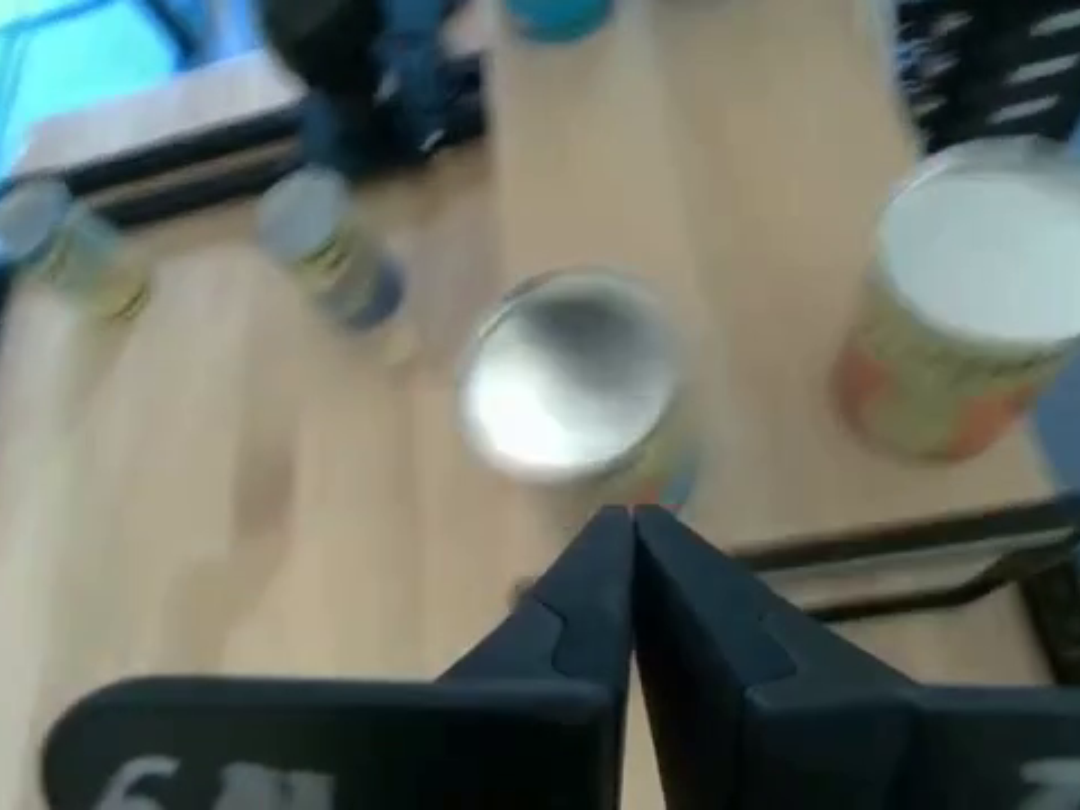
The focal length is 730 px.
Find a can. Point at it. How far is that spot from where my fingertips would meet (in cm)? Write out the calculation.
Where the fingertips would meet: pixel (625, 540), depth ≈ 11.0 cm
Can: pixel (1009, 232), depth ≈ 21.1 cm
Forward = object depth − fingertip depth = 21.1 − 11.0 = 10.1 cm
Right of the fingertips ≈ 12.2 cm
Down from the fingertips ≈ -7.2 cm
Total distance = √(forward² + right² + down²) = √(10.1² + 12.2² + (-7.2)²) = 17.4 cm
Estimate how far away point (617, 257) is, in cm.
34.4
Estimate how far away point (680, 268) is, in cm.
33.4
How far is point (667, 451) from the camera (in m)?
0.23
